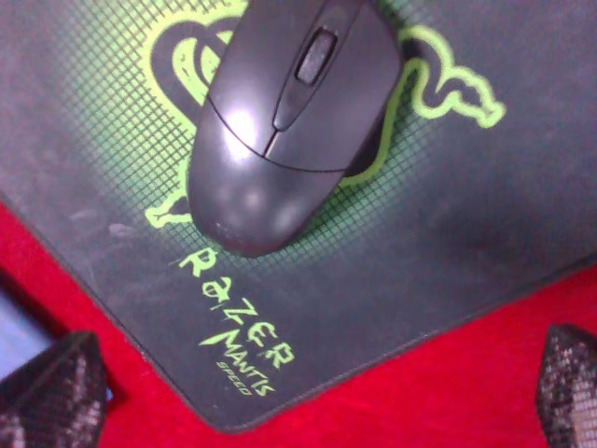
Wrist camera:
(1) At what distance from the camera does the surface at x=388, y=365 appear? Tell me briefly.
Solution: Roughly 270 millimetres from the viewpoint.
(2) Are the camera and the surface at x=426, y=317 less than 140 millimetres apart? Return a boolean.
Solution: false
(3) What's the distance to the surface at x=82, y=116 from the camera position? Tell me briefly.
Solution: 239 millimetres, roughly.
